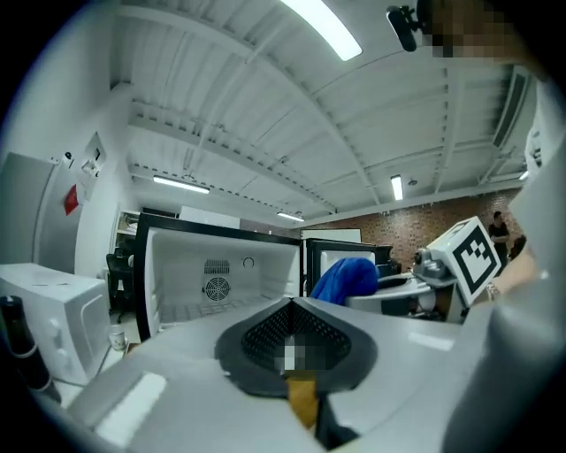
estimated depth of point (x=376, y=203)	3.43 m
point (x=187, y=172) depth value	2.49 m
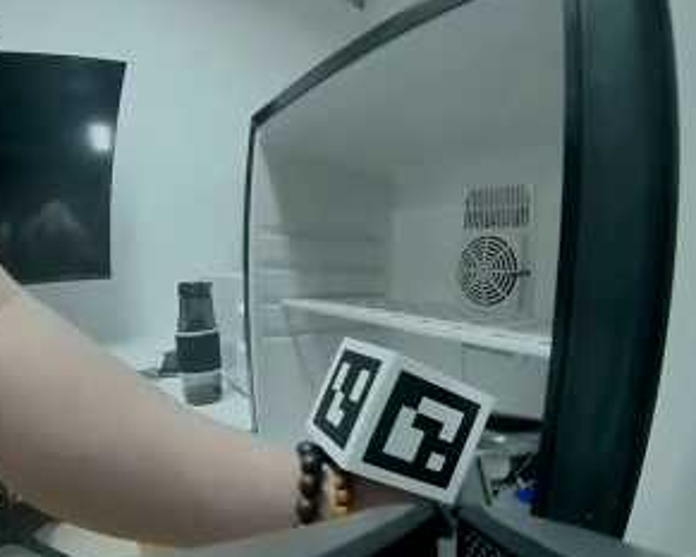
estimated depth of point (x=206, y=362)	0.75 m
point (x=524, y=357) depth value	0.36 m
